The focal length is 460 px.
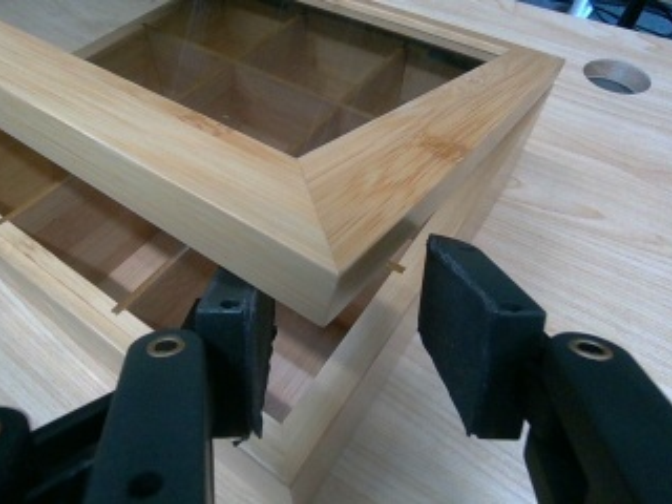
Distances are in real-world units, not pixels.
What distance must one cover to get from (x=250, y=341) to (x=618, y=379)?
0.054 m

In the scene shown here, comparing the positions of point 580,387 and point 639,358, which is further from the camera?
point 639,358

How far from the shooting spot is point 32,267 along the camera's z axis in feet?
0.518

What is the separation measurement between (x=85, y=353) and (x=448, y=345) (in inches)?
7.60

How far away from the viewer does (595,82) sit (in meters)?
0.399

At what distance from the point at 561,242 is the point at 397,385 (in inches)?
5.30

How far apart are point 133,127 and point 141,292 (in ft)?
0.231

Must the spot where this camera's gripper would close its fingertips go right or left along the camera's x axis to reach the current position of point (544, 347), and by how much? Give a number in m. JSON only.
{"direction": "right", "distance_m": 0.032}

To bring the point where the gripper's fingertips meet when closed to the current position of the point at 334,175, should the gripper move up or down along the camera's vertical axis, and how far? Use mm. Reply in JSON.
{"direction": "up", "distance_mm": 25}

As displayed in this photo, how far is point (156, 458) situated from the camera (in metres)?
0.048

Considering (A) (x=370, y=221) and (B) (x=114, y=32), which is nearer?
(A) (x=370, y=221)

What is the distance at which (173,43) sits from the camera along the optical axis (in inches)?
10.17

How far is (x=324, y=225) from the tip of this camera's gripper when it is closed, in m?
0.029

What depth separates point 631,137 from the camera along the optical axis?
33.3 cm

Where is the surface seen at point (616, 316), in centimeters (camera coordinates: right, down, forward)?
(14.3, 3.3, 24.4)

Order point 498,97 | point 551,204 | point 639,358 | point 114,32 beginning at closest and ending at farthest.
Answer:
point 498,97 → point 639,358 → point 114,32 → point 551,204

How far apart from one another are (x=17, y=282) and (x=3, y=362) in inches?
1.75

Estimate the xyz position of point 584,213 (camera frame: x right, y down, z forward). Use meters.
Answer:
(0.150, -0.024, 0.287)

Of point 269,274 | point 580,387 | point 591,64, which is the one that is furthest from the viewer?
point 591,64

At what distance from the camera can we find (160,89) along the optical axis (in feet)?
0.954

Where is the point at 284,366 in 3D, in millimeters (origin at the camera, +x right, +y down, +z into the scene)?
(-24, 54, 212)

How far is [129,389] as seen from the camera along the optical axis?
58mm

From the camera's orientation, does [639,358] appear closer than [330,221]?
No

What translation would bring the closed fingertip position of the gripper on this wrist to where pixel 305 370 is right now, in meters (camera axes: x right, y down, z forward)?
(-0.015, 0.047, 0.099)

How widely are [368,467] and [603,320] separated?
14.4cm

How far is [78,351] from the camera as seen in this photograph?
21.5 centimetres

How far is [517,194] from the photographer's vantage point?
294mm
